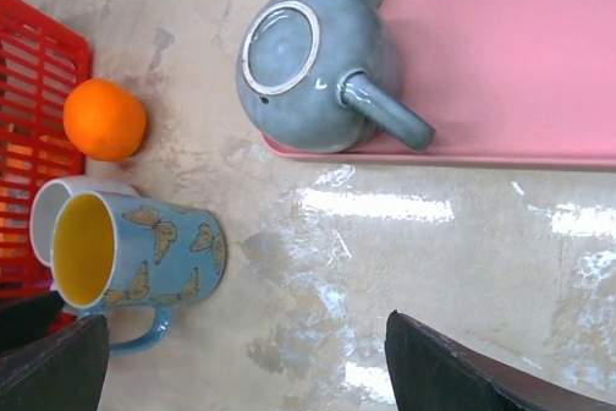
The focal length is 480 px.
(1) Looking at the gripper, is the pink tray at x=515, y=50 off to its left or its right?
Solution: right
(2) if the hand moves 30 cm straight ahead, does it still fall short of the blue mug
Answer yes or no.
Solution: no
(3) Say how far the tool tip is from the orange.
Solution: about 33.8 cm
(4) How much reach is still needed along the approach axis to get level with the pink tray?
Solution: about 18.8 cm
(5) How far do I shift left or right to line up with the blue mug?
Solution: left: 8.1 cm
